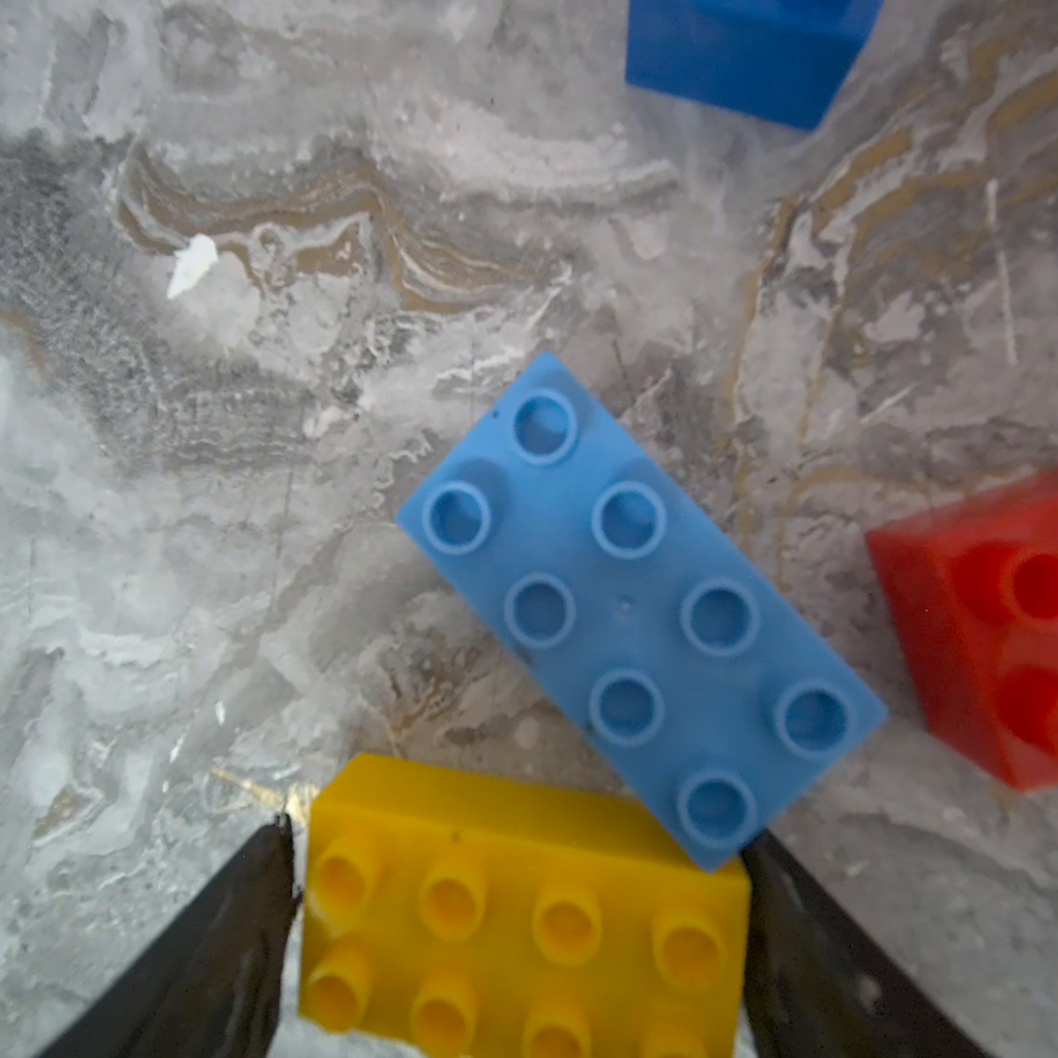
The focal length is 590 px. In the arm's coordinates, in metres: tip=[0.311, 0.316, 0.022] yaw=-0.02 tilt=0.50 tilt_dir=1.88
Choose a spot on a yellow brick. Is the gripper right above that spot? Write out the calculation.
Yellow brick: at (519, 927)
Where the gripper would land: (515, 859)
Gap right in the image ≈ 0.003 m
Gap up in the image ≈ -0.002 m
Image right, in the arm's axes = (cos(yaw), sin(yaw)) = (cos(-0.02), sin(-0.02)) = (1.000, -0.020)
Image up, in the arm's axes = (-sin(yaw), cos(yaw)) = (0.020, 1.000)
Move = gap right × image right + gap up × image up = 0.003 × (1.000, -0.020) + (-0.002) × (0.020, 1.000) = (0.003, -0.002) m
Target = tip + move = (0.311, 0.316) + (0.003, -0.002) = (0.314, 0.314) m
Distance to move = √(0.003² + (-0.002)²) = 0.004 m
Lined up (within 0.02 m)? 0.004 < 0.02, so yes
